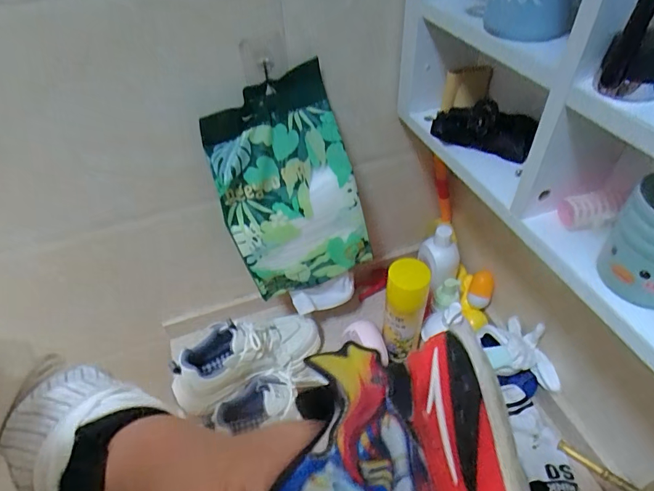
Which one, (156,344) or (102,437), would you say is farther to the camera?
(156,344)

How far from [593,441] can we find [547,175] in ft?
1.377

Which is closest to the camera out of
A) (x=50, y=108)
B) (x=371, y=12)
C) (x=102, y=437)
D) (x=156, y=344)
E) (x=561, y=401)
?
(x=102, y=437)

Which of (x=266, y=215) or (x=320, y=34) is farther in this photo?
(x=266, y=215)

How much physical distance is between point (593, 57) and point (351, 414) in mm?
330

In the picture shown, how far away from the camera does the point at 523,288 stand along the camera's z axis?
2.235 ft

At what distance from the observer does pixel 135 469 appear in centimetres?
20.6

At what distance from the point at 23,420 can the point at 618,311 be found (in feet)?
1.541

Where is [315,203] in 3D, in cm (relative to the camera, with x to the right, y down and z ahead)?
(-1.7, -6.0, 60.2)

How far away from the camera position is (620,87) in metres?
0.315

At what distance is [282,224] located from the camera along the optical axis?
1.983 feet

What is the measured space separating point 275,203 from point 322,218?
0.248 ft

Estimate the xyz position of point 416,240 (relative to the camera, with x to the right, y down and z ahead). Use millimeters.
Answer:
(180, -11, 838)

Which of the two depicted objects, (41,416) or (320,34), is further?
(320,34)

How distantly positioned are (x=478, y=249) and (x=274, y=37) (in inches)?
19.63

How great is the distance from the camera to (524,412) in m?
0.640

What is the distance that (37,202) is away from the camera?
57.9cm

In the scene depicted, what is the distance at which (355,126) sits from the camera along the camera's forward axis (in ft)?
1.991

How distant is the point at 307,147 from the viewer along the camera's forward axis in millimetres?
578

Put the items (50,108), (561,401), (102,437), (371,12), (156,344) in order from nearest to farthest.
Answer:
1. (102,437)
2. (50,108)
3. (371,12)
4. (561,401)
5. (156,344)

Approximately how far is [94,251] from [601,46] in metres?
0.658

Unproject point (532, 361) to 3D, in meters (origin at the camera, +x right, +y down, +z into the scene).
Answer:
(0.324, 0.183, 0.652)

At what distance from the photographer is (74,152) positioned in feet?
1.824
